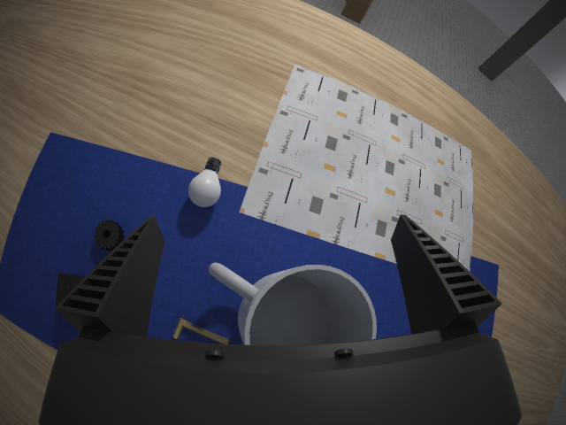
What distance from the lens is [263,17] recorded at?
0.342 meters

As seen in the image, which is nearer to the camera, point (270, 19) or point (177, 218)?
point (177, 218)

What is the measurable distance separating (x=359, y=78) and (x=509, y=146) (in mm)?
340

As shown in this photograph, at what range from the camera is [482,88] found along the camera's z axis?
179.2 centimetres

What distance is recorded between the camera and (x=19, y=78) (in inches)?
9.41

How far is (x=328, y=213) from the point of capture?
27.7 centimetres

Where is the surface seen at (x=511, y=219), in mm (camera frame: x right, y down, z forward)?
(375, 11, 347)

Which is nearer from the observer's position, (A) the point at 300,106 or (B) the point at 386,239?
(B) the point at 386,239

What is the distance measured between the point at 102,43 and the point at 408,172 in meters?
0.448

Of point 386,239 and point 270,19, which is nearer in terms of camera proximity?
point 386,239

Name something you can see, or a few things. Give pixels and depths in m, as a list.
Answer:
- mug (301, 306): 0.244 m
- bulb (206, 184): 0.229 m
- gear (105, 233): 0.219 m
- hex key (198, 330): 0.218 m

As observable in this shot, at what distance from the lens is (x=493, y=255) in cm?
31.8

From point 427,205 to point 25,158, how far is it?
49.0 centimetres

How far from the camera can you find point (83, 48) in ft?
0.891

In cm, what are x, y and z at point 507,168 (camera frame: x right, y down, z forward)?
(39.9, -7.8, 37.7)

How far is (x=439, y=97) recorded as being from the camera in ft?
1.230

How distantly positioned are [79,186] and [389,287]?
0.340 m

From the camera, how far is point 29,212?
209 mm
